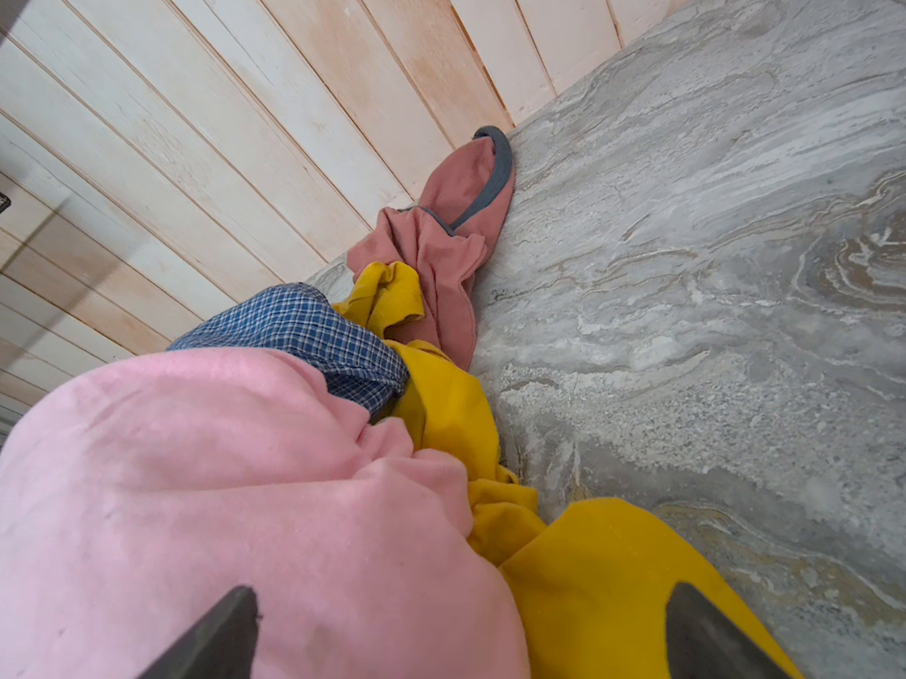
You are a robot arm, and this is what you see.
**Which way along the image's horizontal axis does the yellow cloth at (592, 571) need to go to meet the blue checked cloth at (289, 320)? Reply with left or right.**
Left.

**When the pink garment at (190, 475) is moved over to the blue checked cloth at (289, 320), does it end up farther from the camera or closer to it?**
Farther.

**Which sideways direction is toward the pink garment at (190, 475) for the gripper, left or right?**
Left.

**On screen, is the blue checked cloth at (289, 320) positioned down or up compared with the yellow cloth at (592, 571)?**
Up.

**For the blue checked cloth at (289, 320) to reach the pink garment at (190, 475), which vertical direction in the image does it need to move?**
Down.

